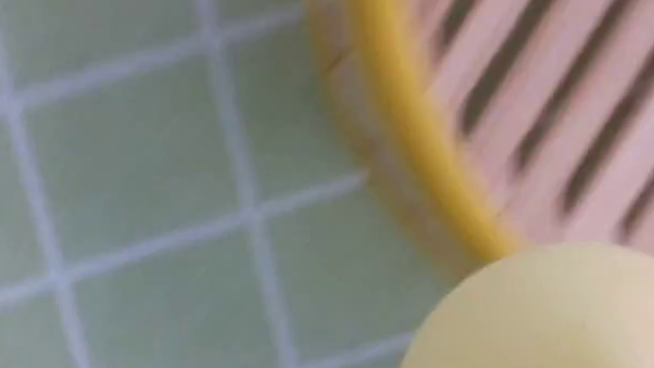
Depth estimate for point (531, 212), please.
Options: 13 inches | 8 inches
8 inches
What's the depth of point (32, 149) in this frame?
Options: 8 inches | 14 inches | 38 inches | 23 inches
8 inches
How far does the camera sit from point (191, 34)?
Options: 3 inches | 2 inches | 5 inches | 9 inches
9 inches
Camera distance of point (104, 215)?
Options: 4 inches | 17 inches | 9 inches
9 inches
